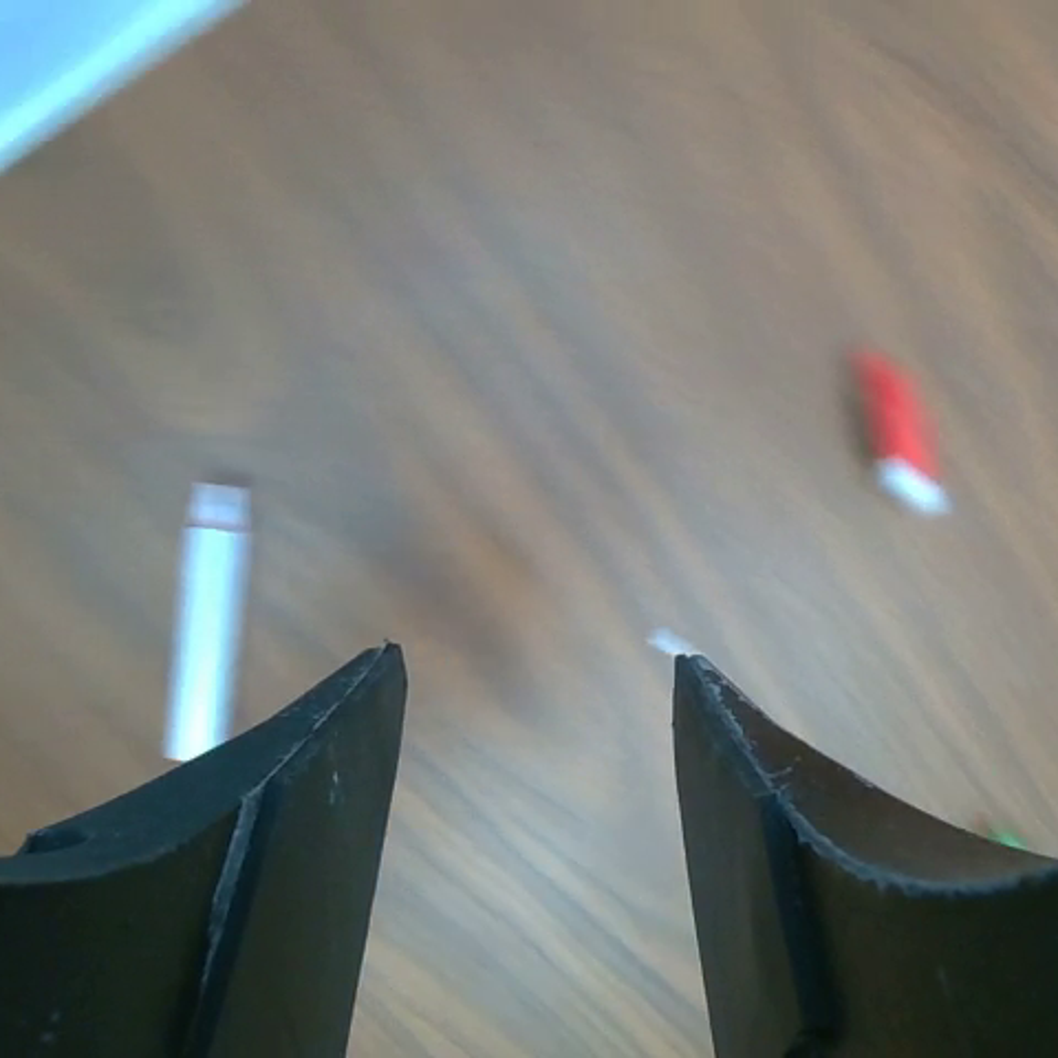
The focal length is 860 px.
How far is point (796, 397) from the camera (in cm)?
25.9
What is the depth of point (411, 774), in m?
0.26
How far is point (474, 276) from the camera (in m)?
0.25
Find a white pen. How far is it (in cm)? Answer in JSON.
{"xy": [212, 571], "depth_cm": 24.2}
